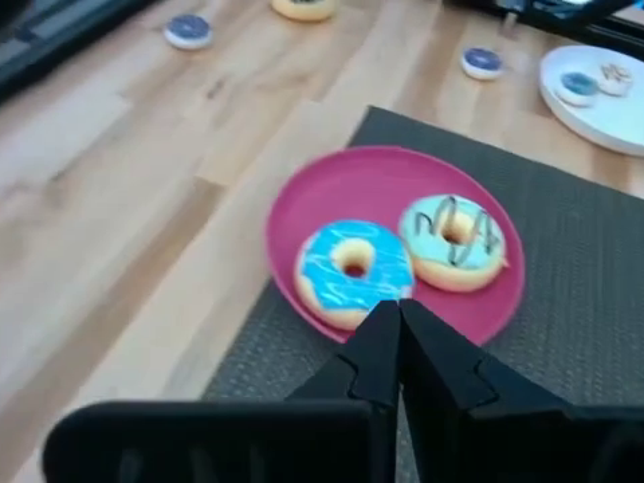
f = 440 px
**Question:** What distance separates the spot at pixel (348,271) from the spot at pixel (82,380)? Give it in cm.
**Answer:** around 17.8 centimetres

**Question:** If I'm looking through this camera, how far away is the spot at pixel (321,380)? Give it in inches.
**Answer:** around 2.6 inches

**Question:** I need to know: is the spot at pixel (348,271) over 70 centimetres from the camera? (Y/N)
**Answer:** N

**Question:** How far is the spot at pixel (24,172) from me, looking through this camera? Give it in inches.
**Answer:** around 14.5 inches

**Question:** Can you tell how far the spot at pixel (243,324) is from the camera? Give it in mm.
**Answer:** around 303 millimetres

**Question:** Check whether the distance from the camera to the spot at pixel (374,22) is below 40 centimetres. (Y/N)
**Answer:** N

